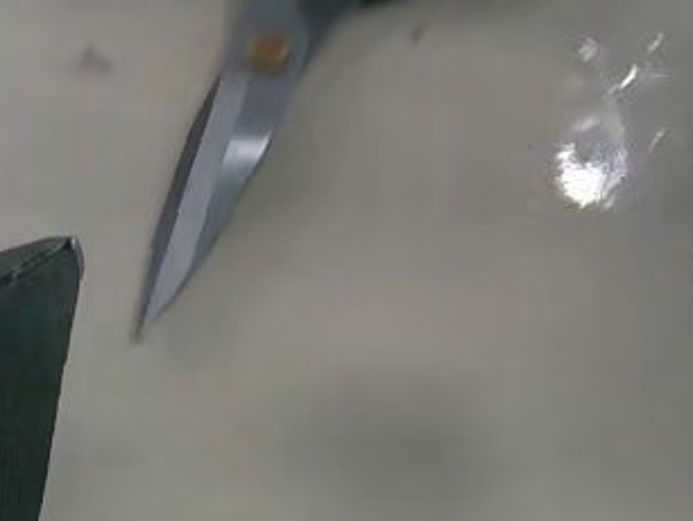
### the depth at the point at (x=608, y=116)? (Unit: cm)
18.9

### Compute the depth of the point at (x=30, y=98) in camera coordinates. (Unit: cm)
17.9

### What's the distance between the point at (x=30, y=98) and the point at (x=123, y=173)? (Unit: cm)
2.8

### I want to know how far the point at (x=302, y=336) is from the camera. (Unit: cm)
15.4

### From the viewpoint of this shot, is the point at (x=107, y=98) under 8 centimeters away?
No.

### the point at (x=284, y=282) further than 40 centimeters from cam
No.

